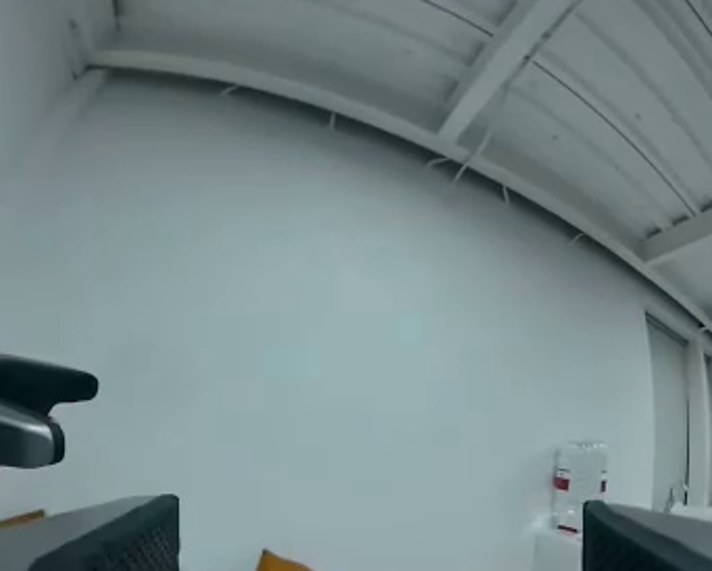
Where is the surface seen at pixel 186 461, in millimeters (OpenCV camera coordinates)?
(-606, 593, 913)

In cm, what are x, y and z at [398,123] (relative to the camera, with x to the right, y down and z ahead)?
(23.2, -91.2, 172.3)

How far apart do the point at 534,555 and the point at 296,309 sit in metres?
1.722

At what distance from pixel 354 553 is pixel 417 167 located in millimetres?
2012

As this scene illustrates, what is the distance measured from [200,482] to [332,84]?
6.446 ft

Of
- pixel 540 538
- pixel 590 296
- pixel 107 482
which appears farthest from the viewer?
pixel 590 296

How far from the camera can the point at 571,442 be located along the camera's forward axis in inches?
53.06

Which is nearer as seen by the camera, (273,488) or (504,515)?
(273,488)

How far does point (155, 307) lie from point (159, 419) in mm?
427

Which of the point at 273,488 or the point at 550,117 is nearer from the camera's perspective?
the point at 273,488

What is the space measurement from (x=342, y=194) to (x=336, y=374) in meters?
0.904

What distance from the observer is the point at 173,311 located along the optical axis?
1.123 m

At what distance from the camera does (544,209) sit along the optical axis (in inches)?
86.92

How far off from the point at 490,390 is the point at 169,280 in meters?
1.530

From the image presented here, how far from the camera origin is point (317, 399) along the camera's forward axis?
3.784 ft

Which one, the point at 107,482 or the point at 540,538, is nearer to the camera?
the point at 107,482

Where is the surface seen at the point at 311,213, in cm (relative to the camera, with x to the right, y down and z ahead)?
(-21.1, -34.4, 150.6)

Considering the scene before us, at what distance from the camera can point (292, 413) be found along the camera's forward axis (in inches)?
43.37

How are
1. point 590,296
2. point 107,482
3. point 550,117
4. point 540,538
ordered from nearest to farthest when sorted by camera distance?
point 107,482, point 540,538, point 550,117, point 590,296

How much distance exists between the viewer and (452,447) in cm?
123.5

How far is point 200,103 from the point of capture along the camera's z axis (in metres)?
1.604

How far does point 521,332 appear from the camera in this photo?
5.373 ft

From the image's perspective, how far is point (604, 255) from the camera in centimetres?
233.0
